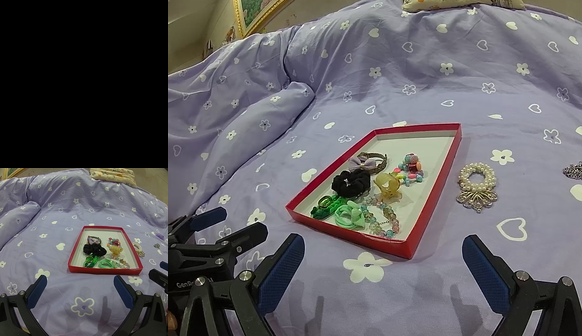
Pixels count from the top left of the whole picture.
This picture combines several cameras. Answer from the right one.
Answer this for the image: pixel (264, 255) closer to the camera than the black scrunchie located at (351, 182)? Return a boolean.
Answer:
True
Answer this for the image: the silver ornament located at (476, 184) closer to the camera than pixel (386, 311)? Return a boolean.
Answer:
False
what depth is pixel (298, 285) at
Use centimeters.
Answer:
14.8
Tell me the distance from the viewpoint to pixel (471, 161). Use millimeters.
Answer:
279
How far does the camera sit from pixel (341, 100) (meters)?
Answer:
0.688
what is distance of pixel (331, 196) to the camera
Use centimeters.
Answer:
29.3
